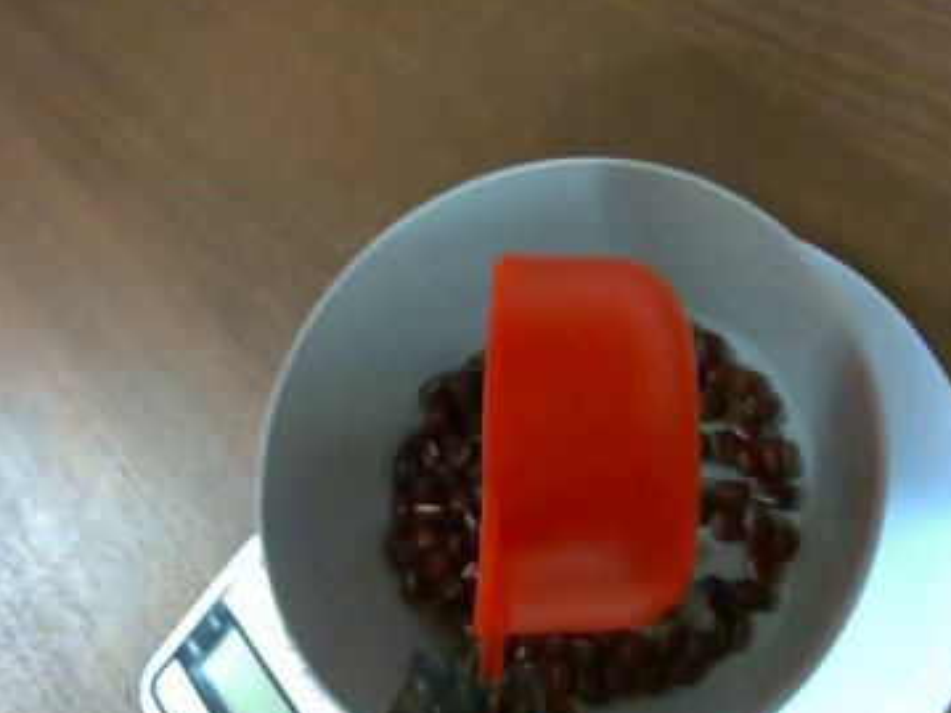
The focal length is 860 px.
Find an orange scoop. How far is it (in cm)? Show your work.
Position in the image: (589, 526)
Opposite edges: (484, 466), (698, 475)
Size in the image = sqrt((698 - 484)^2 + (475 - 466)^2) = 214 px
True size ≈ 2.6 cm
Depth = focal length * true size / size in the image = 860 * 2.6 / 214 = 10.4 cm
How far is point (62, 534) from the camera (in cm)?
30.5
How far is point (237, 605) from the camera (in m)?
0.25
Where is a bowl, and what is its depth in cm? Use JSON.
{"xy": [393, 327], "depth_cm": 19.5}
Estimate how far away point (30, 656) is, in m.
0.29
